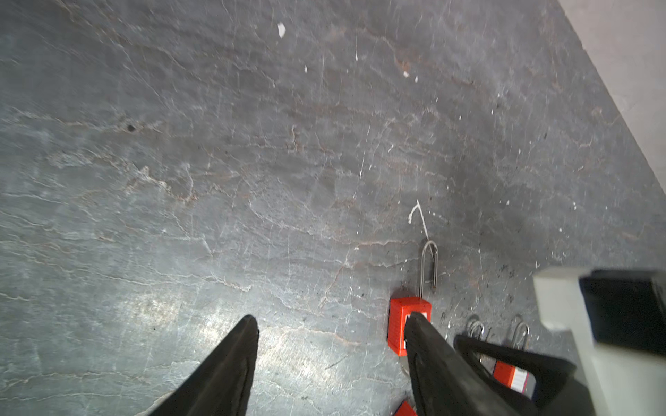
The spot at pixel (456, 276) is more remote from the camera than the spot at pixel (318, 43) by 7.3 centimeters.
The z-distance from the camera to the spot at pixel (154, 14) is 16.4 centimeters.
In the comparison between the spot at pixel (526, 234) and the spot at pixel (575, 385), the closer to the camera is the spot at pixel (575, 385).
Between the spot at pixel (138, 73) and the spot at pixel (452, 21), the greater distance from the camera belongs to the spot at pixel (452, 21).
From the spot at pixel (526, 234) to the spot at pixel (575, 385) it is 23.1 centimeters.
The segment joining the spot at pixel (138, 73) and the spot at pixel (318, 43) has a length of 14.0 centimeters.
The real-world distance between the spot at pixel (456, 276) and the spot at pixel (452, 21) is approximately 27.8 centimeters.
